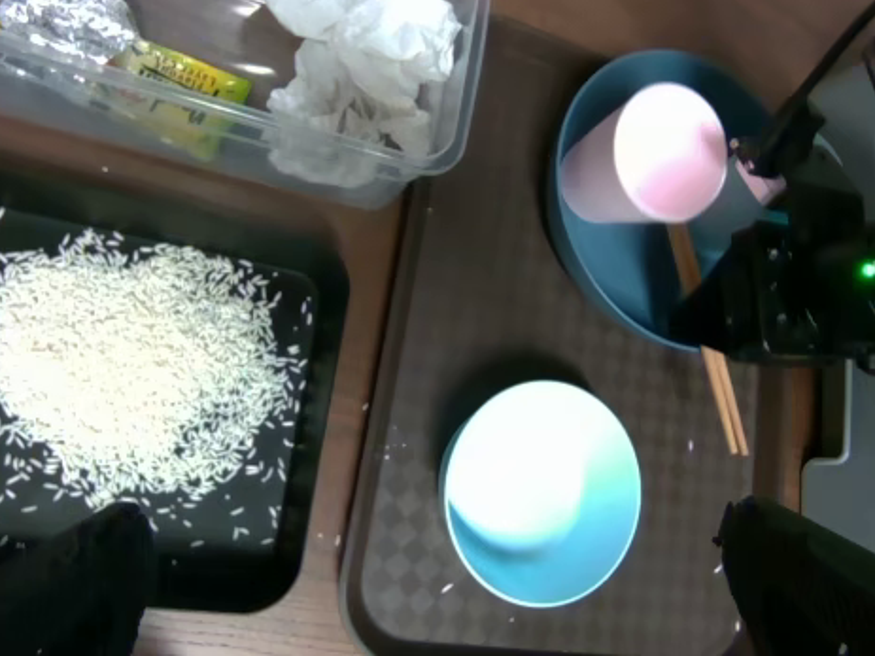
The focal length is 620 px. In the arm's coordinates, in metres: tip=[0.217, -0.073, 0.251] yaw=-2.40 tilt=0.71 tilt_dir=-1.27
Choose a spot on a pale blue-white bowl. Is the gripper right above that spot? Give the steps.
Pale blue-white bowl: pixel (545, 418)
Where the gripper would land: (269, 453)
Offset right in the picture: about 0.157 m
Offset up in the picture: about 0.020 m
Picture right, in the arm's axes = (cos(yaw), sin(yaw)) = (cos(-2.40), sin(-2.40)) = (-0.737, -0.675)
Picture up, in the arm's axes = (-sin(yaw), cos(yaw)) = (0.675, -0.737)
Move = offset right * picture right + offset up * picture up = 0.157 * (-0.737, -0.675) + 0.020 * (0.675, -0.737) = (-0.102, -0.121) m
Goal = tip + move = (0.217, -0.073) + (-0.102, -0.121) = (0.115, -0.194) m
Length of the move = sqrt((-0.102)^2 + (-0.121)^2) = 0.158 m
Lined up (within 0.02 m)? 0.158 >= 0.02, so no
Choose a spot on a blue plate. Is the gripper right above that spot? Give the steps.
Blue plate: pixel (615, 256)
Where the gripper would land: (269, 453)
Offset right in the picture: about 0.221 m
Offset up in the picture: about 0.131 m
Picture right, in the arm's axes = (cos(yaw), sin(yaw)) = (cos(-2.40), sin(-2.40)) = (-0.737, -0.675)
Picture up, in the arm's axes = (-sin(yaw), cos(yaw)) = (0.675, -0.737)
Move = offset right * picture right + offset up * picture up = 0.221 * (-0.737, -0.675) + 0.131 * (0.675, -0.737) = (-0.074, -0.246) m
Goal = tip + move = (0.217, -0.073) + (-0.074, -0.246) = (0.143, -0.319) m
Length of the move = sqrt((-0.074)^2 + (-0.246)^2) = 0.257 m
Lined up (within 0.02 m)? 0.257 >= 0.02, so no
